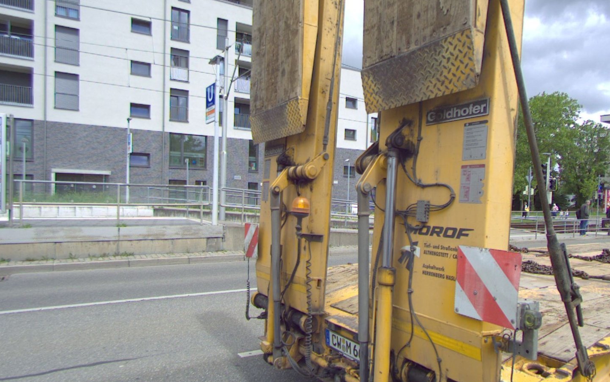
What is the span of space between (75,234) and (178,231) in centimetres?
213

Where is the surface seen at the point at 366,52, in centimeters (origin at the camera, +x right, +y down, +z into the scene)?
(31, -67, 214)

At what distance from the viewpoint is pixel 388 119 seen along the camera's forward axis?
213 centimetres

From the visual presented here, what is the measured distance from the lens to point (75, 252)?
8.65m

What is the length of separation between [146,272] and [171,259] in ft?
5.17

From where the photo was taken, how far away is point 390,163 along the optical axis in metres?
2.17

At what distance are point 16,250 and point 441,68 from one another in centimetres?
911

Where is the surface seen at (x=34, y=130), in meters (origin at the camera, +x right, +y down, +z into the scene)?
(-17.27, -3.70, 26.76)

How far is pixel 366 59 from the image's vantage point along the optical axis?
7.02ft

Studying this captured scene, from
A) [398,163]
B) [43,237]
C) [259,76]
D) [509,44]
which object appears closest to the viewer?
[509,44]

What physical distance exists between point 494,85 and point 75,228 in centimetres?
897

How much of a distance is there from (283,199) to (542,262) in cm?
257

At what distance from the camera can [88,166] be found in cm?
2844

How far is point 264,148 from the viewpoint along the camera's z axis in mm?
3432

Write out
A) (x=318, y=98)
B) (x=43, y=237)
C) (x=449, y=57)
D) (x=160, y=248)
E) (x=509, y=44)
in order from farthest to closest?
(x=160, y=248)
(x=43, y=237)
(x=318, y=98)
(x=509, y=44)
(x=449, y=57)

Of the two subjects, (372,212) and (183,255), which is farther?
(183,255)

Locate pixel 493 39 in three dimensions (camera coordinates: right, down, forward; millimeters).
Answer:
(782, -606, 1766)

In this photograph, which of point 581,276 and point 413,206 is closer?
point 413,206

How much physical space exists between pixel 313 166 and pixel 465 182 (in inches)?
55.5

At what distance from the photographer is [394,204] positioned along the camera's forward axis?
83.5 inches

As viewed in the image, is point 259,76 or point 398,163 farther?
point 259,76

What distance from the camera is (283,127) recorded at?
3.18 m

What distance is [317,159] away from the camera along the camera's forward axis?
2983 millimetres
